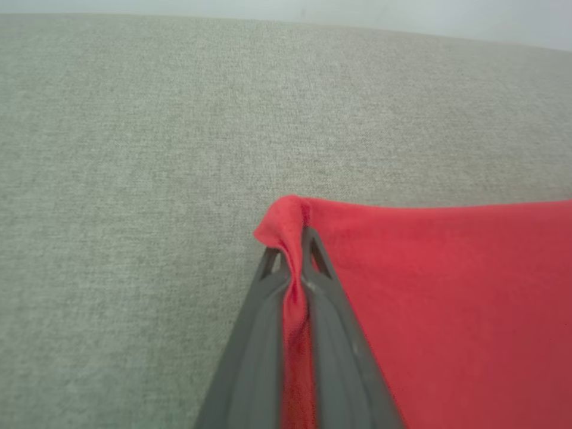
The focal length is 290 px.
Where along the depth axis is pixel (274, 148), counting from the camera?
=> About 143 millimeters
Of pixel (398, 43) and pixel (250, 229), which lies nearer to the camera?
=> Pixel (250, 229)
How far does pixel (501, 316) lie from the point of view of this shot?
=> About 110 millimeters
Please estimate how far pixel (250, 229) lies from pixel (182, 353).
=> About 52 millimeters
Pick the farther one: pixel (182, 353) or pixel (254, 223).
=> Pixel (254, 223)
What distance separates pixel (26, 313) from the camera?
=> About 96 millimeters
